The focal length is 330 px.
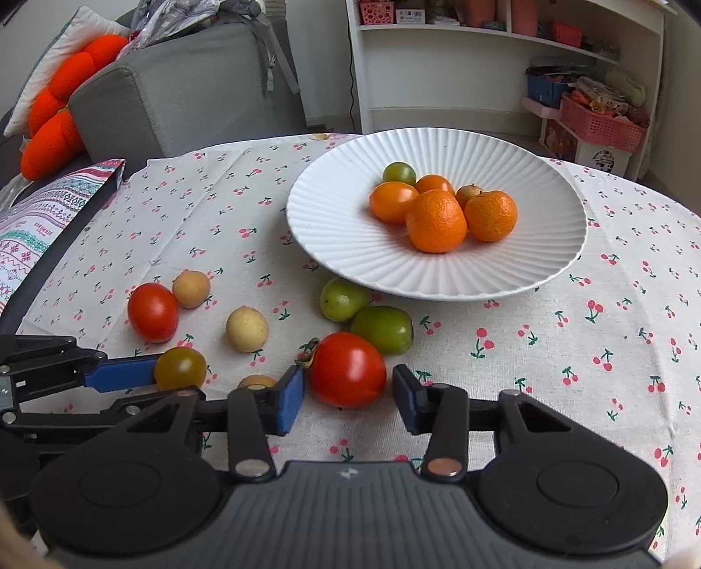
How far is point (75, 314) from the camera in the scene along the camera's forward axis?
0.23 metres

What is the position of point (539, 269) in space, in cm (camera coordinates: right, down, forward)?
(10.3, -1.5, 15.3)

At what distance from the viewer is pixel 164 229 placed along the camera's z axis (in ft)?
0.96

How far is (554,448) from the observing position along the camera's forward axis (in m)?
0.06

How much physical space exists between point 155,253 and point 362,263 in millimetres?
208

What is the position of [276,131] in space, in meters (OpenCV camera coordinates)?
(-0.200, -0.466, 0.820)

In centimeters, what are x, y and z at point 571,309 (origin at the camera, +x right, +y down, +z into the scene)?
(14.3, 0.8, 17.2)

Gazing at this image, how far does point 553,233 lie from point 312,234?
6.13 inches

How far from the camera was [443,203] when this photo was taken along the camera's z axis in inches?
7.44

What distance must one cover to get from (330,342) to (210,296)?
4.86 inches

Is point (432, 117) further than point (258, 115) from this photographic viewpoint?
Yes

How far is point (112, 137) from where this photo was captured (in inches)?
14.96

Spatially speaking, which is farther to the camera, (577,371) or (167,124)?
(167,124)

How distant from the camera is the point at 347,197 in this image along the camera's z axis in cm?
24.2

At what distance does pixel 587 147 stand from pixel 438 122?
0.59 metres

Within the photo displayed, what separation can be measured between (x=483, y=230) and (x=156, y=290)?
21.6 centimetres

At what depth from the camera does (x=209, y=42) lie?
1.446 ft

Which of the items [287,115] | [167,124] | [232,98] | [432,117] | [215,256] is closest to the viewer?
[215,256]

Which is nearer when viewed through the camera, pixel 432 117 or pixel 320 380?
pixel 320 380

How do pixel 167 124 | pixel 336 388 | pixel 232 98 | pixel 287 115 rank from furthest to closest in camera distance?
pixel 287 115 > pixel 232 98 > pixel 167 124 > pixel 336 388

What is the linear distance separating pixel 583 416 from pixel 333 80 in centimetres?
123.8

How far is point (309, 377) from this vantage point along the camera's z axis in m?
0.14

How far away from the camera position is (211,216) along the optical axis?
0.29 metres
